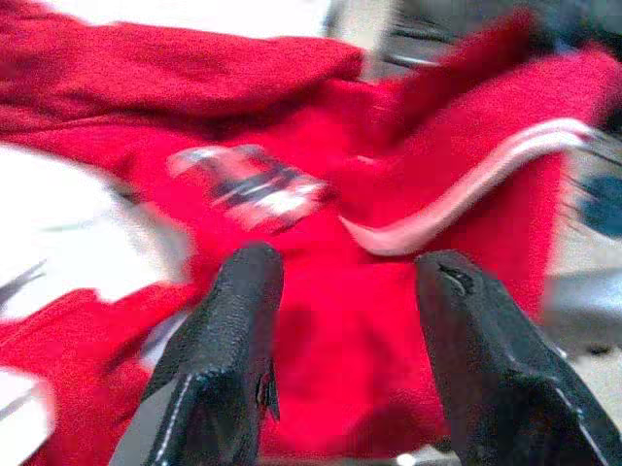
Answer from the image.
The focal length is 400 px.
Looking at this photo, what's the depth of the point at <242, 377>? approximately 6.1 centimeters
If I'm looking through this camera, how far away is the point at <28, 170>? approximately 28.7 centimeters
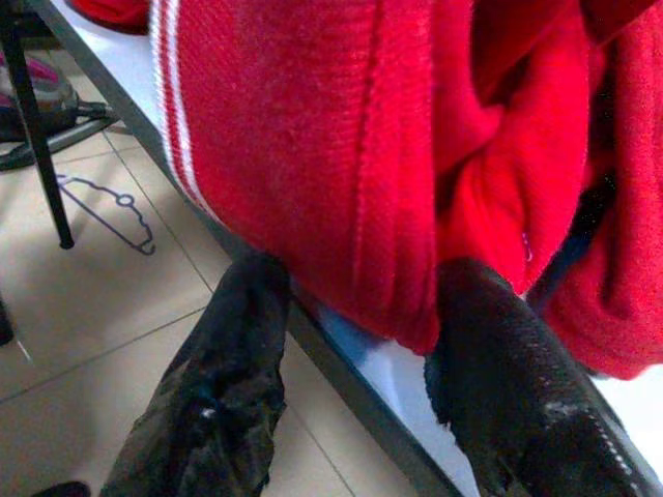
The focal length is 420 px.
Looking at this photo, what's the depth of the point at <404, 332>? approximately 8.1 centimeters
If I'm looking through this camera, how far away is the point at <374, 391>? approximately 10.3 centimeters
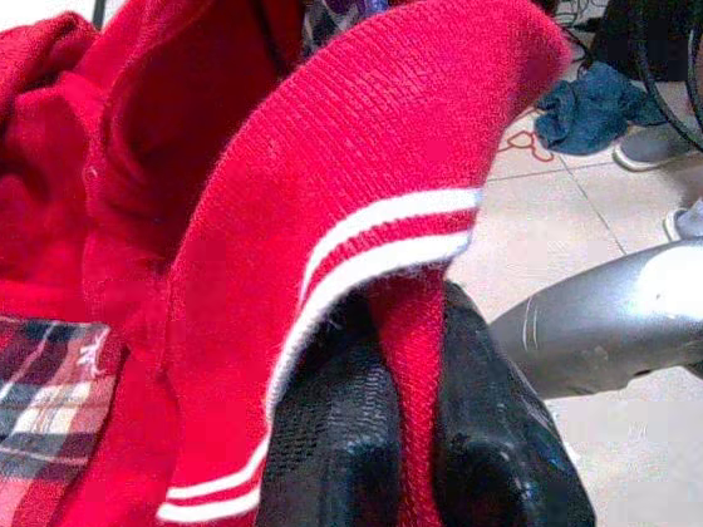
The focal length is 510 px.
Looking at this photo, what's the depth of the point at <143, 414>? approximately 17.8 centimeters
If I'm looking through this camera, how far away is the point at <265, 127>? approximately 7.0 centimeters
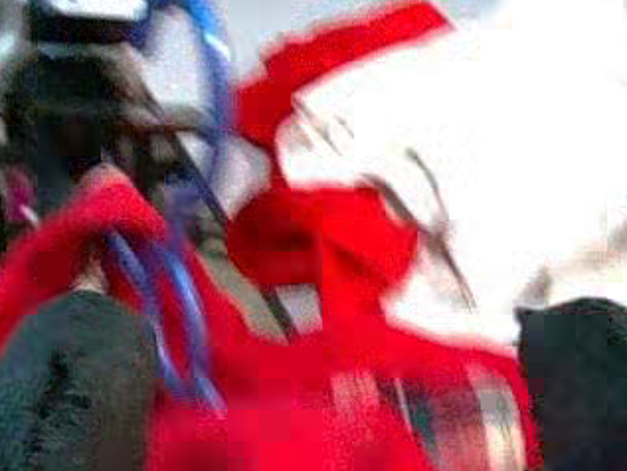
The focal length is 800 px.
Looking at this photo, what's the depth of the point at <612, 446>? approximately 7.9 centimeters
If I'm looking through this camera, how far away is the point at <307, 365>? approximately 36.0 centimeters
